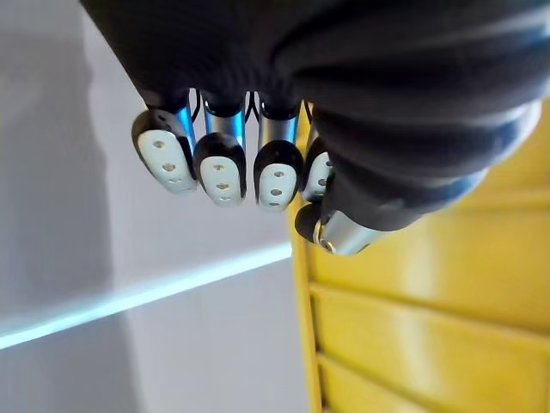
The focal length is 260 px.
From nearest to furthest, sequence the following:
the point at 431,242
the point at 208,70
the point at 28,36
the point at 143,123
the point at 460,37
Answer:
1. the point at 460,37
2. the point at 208,70
3. the point at 143,123
4. the point at 431,242
5. the point at 28,36

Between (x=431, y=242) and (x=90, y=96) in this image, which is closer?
(x=431, y=242)

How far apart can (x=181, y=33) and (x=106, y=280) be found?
76.3 cm

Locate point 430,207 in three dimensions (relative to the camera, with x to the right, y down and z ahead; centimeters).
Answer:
(3.9, -0.2, 6.7)

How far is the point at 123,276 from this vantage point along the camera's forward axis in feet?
2.229

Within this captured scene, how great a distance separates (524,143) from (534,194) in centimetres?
3.7

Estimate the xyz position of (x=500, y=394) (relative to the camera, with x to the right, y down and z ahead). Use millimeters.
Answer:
(181, 148, 212)

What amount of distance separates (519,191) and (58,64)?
0.856 m

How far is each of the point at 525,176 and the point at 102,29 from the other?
0.817ft

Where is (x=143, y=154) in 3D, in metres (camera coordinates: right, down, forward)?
(-0.049, -0.021, 0.091)

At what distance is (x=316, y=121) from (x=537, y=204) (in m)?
0.210

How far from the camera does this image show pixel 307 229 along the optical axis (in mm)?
113

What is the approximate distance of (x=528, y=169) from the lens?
18.3 centimetres

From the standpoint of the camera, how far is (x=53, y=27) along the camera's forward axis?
578mm

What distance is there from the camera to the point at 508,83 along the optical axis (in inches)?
1.62

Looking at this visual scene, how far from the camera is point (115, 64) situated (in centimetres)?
66.5

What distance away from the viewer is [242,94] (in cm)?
6.6

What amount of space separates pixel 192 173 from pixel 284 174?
1.56 inches

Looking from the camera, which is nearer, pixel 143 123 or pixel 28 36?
pixel 143 123

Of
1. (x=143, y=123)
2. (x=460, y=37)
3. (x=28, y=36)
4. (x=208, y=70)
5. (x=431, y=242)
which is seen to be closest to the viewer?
(x=460, y=37)

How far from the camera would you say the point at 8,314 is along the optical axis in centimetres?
53.4

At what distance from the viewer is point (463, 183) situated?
6.2 cm

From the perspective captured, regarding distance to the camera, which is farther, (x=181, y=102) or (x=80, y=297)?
(x=80, y=297)
